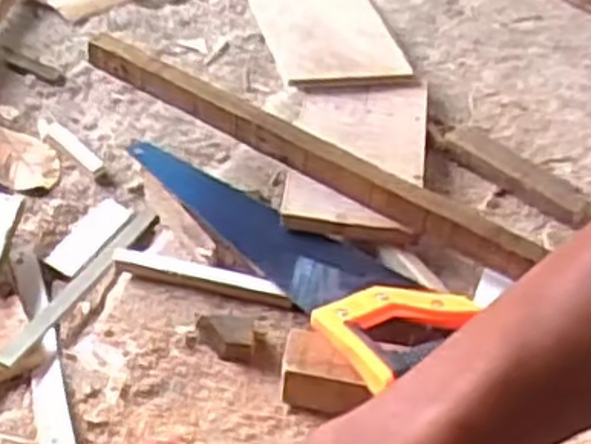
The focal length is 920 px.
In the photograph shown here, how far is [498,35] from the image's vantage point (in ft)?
3.364

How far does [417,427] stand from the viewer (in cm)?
32.1

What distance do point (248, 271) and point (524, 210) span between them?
0.258 metres

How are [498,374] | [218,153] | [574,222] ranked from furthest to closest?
[218,153] > [574,222] > [498,374]

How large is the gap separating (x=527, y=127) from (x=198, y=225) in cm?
35.1

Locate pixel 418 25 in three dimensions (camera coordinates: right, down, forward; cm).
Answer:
(13.7, -21.8, 104.4)

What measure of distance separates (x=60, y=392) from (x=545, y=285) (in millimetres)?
441

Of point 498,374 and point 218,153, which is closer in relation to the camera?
point 498,374

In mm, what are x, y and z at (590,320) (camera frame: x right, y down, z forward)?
(113, 38, 353)

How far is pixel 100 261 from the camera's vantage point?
2.618 feet

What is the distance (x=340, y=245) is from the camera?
78.3 centimetres

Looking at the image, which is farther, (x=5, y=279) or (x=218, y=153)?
(x=218, y=153)

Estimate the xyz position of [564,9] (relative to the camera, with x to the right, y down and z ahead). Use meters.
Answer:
(0.300, -0.235, 1.051)

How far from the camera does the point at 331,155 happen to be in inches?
31.19

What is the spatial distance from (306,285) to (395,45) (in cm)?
34.8

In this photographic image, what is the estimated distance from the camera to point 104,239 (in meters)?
0.838

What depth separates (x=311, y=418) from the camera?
0.685 m

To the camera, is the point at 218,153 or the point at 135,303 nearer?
the point at 135,303

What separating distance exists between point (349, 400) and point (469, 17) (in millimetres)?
549

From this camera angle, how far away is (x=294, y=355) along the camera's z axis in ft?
2.217

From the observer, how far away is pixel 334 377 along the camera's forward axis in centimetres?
66.8

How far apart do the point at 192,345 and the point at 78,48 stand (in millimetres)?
450

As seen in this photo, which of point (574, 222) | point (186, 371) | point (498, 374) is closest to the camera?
point (498, 374)
